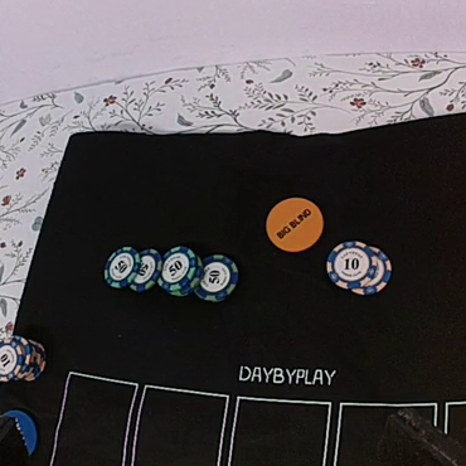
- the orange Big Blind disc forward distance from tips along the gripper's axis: 25.5 centimeters
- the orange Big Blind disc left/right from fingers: right 8.1 centimeters
